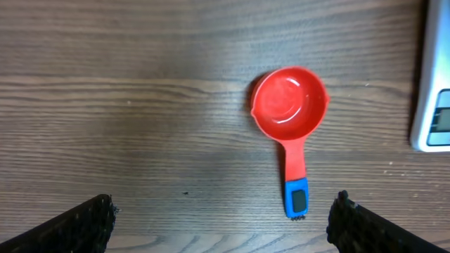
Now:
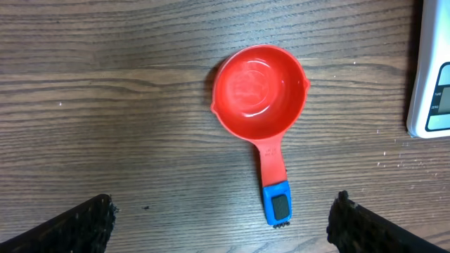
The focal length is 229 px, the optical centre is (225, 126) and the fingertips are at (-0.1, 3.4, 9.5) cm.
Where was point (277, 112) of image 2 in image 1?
[301, 120]
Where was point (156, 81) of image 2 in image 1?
[205, 89]
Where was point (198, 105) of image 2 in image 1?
[236, 110]
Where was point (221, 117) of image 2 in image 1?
[258, 120]
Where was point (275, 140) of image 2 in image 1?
[299, 142]
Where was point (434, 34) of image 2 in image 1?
[434, 66]
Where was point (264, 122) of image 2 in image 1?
[290, 127]
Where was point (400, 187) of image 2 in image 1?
[404, 195]
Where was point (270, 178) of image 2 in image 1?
[292, 174]
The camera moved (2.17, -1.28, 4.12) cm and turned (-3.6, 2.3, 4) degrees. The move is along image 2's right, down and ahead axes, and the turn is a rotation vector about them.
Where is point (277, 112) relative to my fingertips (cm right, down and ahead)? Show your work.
Same point in image 1: (301, 120)
Lens distortion: small
Corrected for the turn = (301, 120) rotated by (3.6, -2.3, -4) degrees = (290, 101)
Parallax in x = 290 − 277 = 13 px
Pixels from centre = 290 − 225 = 65 px
Depth = (focal length × move right − pixels from centre × move ahead) ÷ parallax = (229 × 2.17 − 65 × 4.12) ÷ 13 = (496.93 − 267.8) ÷ 13 = 229.13 ÷ 13 = 17.6 cm
Right of the camera = (x − centre x) × depth ÷ focal length = (277 − 225) × 17.6 ÷ 229 = 4.0 cm
Down from the camera = (y − centre y) × depth ÷ focal length = (112 − 126) × 17.6 ÷ 229 = -1.1 cm
From the fingertips = (right, down, depth) − fingertips = (4.0, -1.1, 17.6) − (-0.1, 3.4, 9.5) = (4.1, -4.5, 8.1) cm
If I closed now, would that point be between the fingertips? no
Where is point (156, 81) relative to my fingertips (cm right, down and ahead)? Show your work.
Same point in image 1: (205, 89)
Lens distortion: small
Corrected for the turn = (205, 89) rotated by (3.6, -2.3, -4) degrees = (192, 76)
Parallax in x = 192 − 156 = 36 px
Pixels from centre = 192 − 225 = -33 px
Depth = (focal length × move right − pixels from centre × move ahead) ÷ parallax = (229 × 2.17 − (-33) × 4.12) ÷ 36 = (496.93 − (-135.96)) ÷ 36 = 632.89 ÷ 36 = 17.6 cm
Right of the camera = (x − centre x) × depth ÷ focal length = (156 − 225) × 17.6 ÷ 229 = -5.3 cm
Down from the camera = (y − centre y) × depth ÷ focal length = (81 − 126) × 17.6 ÷ 229 = -3.5 cm
From the fingertips = (right, down, depth) − fingertips = (-5.3, -3.5, 17.6) − (-0.1, 3.4, 9.5) = (-5.2, -6.9, 8.1) cm
If I closed now, would that point be between the fingertips? no
